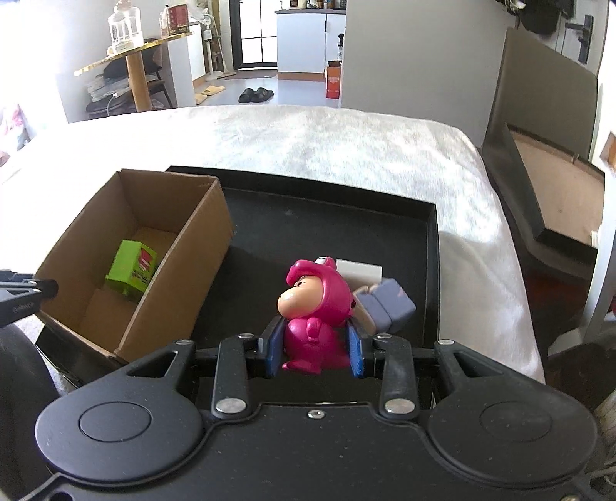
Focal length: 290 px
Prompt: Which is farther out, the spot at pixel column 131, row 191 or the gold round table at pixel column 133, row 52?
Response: the gold round table at pixel column 133, row 52

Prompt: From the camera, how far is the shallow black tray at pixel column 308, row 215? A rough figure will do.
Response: 35 cm

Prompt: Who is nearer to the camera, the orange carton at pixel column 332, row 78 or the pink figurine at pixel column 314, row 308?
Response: the pink figurine

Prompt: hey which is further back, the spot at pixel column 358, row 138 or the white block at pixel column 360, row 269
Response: the spot at pixel column 358, row 138

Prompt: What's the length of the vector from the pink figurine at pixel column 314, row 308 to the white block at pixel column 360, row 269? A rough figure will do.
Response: 14 cm

